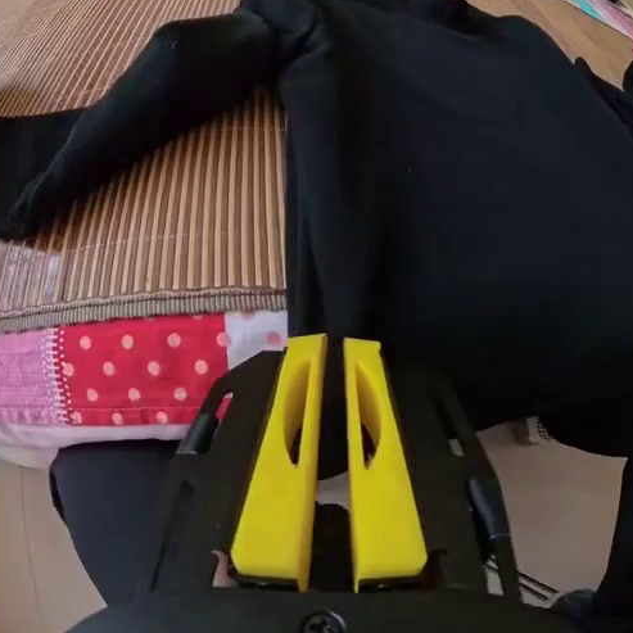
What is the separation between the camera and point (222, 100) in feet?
0.799

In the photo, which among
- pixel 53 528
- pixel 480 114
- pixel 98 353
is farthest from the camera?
pixel 53 528

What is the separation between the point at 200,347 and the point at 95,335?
0.222 ft

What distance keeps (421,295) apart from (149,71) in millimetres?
237

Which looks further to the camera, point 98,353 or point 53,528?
point 53,528

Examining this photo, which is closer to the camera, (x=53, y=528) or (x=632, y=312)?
(x=632, y=312)

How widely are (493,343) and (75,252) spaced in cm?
29.0

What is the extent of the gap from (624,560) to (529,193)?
45.4 cm

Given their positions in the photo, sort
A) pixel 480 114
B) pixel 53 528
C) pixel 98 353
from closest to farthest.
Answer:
pixel 98 353
pixel 480 114
pixel 53 528

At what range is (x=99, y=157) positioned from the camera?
0.208 m

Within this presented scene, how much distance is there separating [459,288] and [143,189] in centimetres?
22.5

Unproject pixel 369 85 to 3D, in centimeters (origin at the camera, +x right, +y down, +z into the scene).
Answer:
(4.2, -19.7, 27.3)

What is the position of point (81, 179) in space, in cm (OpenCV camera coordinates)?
(-15.9, -9.5, 20.8)

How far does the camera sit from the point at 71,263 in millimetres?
210

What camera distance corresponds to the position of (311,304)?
20.2cm

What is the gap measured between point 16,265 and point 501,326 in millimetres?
345

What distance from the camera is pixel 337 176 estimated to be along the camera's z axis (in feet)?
0.722

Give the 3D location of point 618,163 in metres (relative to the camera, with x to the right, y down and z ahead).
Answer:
(0.339, -0.183, 0.305)

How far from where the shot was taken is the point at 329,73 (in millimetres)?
244

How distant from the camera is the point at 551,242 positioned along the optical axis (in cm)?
25.0

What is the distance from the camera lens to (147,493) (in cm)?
19.8

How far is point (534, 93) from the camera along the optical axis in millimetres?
329

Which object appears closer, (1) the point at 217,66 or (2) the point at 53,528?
(1) the point at 217,66
